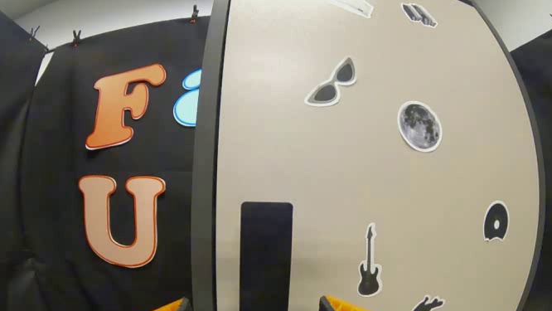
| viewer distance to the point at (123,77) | 82 centimetres |
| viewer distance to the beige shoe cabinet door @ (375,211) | 21 centimetres |
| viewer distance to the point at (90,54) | 83 centimetres |
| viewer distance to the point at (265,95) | 23 centimetres |
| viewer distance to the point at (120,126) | 79 centimetres |
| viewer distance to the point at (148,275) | 71 centimetres |
